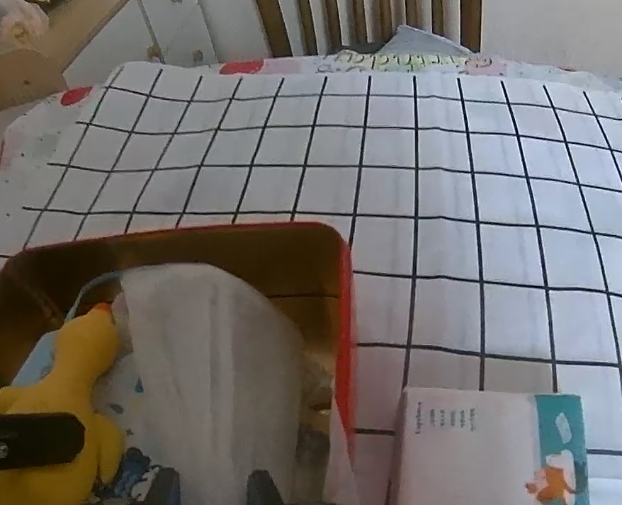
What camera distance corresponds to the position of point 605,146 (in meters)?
0.358

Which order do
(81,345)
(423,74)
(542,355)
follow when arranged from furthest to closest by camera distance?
(423,74) → (542,355) → (81,345)

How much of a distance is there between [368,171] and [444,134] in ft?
0.236

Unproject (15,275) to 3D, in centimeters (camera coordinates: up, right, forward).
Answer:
(-0.8, -16.0, 25.7)

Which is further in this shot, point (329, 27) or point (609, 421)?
point (329, 27)

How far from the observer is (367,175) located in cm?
35.5

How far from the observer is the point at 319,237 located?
239mm

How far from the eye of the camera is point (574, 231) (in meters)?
0.303

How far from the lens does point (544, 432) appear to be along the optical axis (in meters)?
0.199

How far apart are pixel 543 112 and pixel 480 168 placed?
102mm

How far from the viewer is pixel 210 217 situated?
348mm

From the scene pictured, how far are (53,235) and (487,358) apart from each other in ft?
0.988

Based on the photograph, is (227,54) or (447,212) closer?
(447,212)

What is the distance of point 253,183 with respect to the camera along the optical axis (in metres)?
0.364

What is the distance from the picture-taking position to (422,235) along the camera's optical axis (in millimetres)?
312

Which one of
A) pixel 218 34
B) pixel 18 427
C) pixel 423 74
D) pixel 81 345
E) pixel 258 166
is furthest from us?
pixel 218 34

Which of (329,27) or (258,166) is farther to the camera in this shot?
(329,27)

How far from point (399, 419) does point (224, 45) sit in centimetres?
111.1

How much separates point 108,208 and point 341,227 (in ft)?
0.565

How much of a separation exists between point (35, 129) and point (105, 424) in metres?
0.400

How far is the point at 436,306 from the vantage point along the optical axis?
0.276 m

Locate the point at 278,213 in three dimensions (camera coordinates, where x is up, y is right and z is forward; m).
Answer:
(0.025, -0.021, 0.340)

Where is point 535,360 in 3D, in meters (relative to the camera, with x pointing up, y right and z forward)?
(-0.048, 0.115, 0.246)
